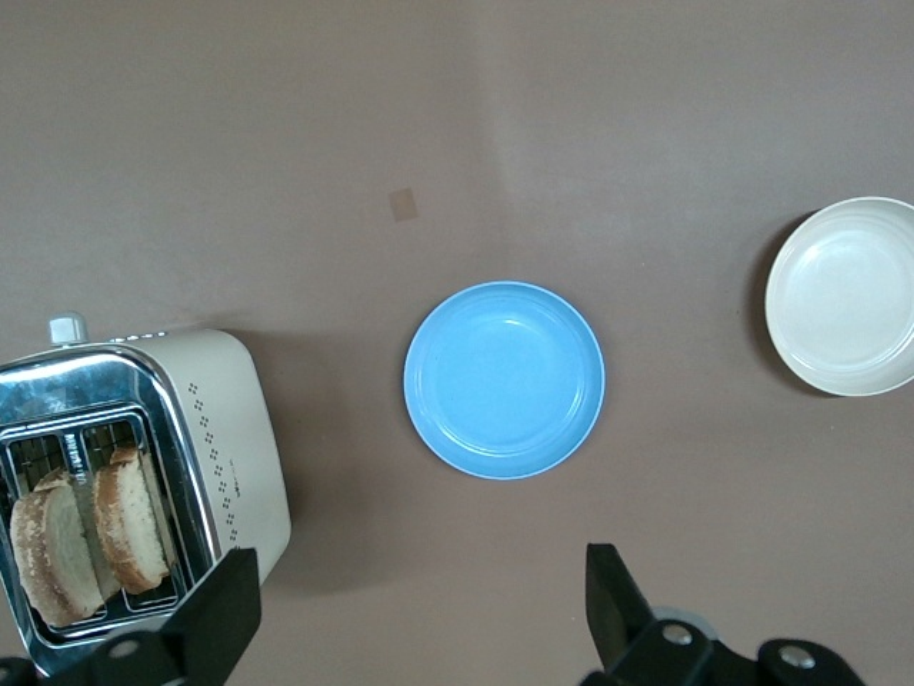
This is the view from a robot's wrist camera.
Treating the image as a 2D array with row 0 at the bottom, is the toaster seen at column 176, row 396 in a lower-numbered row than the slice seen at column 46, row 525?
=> no
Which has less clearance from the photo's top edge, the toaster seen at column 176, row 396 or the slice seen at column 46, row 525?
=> the toaster
